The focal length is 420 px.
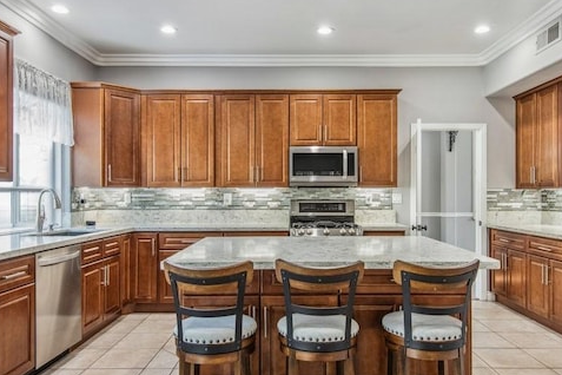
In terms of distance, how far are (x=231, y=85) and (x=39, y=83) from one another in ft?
6.74

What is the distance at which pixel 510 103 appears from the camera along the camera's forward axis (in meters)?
5.13

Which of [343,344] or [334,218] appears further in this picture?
[334,218]

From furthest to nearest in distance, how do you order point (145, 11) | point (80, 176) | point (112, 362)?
point (80, 176) → point (145, 11) → point (112, 362)

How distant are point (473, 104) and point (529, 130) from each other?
71 centimetres

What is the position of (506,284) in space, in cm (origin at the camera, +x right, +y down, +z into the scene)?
(255, 110, 463)

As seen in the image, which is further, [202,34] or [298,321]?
[202,34]

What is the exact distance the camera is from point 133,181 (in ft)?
15.9

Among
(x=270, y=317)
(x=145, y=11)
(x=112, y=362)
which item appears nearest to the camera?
(x=270, y=317)

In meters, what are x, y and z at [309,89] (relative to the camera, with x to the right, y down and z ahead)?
(0.34, -1.16, 4.96)

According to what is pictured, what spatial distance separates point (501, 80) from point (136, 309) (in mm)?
4878

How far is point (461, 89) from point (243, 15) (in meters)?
2.88

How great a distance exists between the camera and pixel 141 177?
492 cm

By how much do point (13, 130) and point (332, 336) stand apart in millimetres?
3044

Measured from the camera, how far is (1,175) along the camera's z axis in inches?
119

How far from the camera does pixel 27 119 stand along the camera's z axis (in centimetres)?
386

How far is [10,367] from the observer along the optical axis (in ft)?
8.62

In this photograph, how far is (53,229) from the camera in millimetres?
4009

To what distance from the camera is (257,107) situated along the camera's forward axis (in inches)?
192

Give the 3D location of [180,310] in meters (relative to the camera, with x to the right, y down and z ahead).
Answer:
(-0.46, 0.57, 1.92)

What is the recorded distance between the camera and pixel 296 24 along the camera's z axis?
4.14m

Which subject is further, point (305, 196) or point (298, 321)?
point (305, 196)

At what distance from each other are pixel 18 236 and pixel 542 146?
17.2ft
